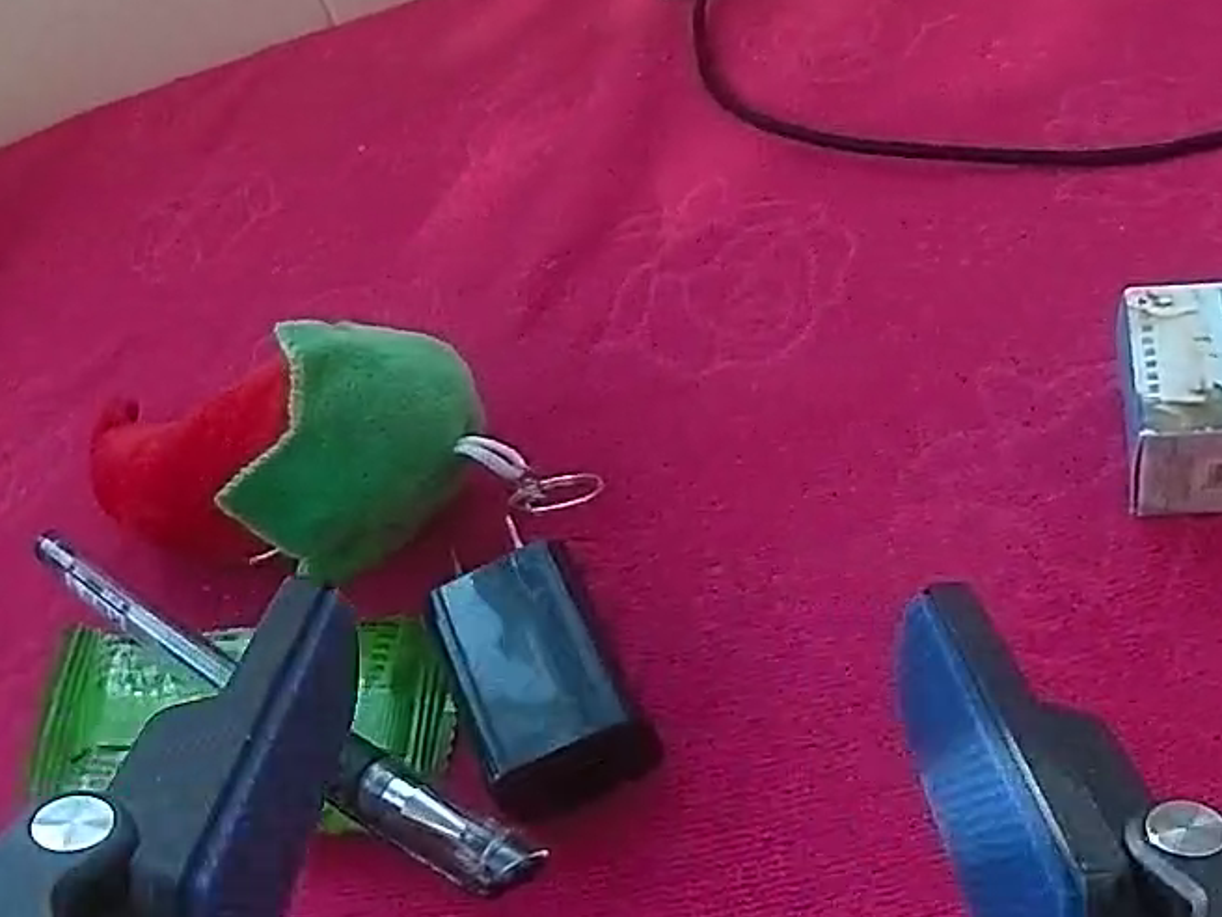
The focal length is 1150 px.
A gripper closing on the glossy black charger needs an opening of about one inch.
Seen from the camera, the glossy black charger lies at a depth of seven inches.
